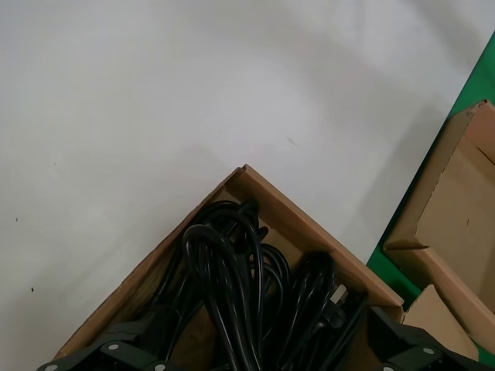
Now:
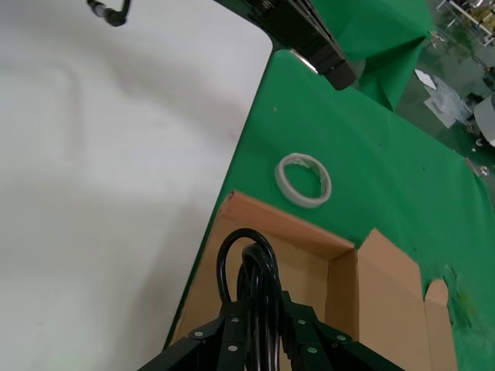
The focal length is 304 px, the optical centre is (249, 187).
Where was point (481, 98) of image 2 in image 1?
out of view
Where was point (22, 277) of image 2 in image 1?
[324, 106]
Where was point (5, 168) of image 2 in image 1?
[317, 24]
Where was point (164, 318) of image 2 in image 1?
[405, 178]
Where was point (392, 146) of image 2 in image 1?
out of view
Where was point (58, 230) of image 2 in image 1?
[346, 83]
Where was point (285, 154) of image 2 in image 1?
out of view
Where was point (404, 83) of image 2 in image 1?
out of view
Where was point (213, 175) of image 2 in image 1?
[450, 89]
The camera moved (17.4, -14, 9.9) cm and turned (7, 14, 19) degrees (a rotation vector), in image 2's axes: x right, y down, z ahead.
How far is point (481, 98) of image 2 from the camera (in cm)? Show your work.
Same point in image 1: out of view, so can't triangulate
Estimated depth ≈ 331.1 cm
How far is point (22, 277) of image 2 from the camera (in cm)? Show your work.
Same point in image 1: (324, 106)
Lens distortion: small
With the camera's turn undone = (324, 106) rotated by (-7, -14, -19) degrees = (226, 138)
Shift in x = 226 - 22 = 204 px
Pixels from centre = 226 - 249 = -23 px
Depth = (focal length * move right - pixels from centre * move ahead) / shift = (304 * 17.4 - (-23) * 9.9) / 204 = (5289.6 - (-227.7)) / 204 = 5517.3 / 204 = 27.0 cm
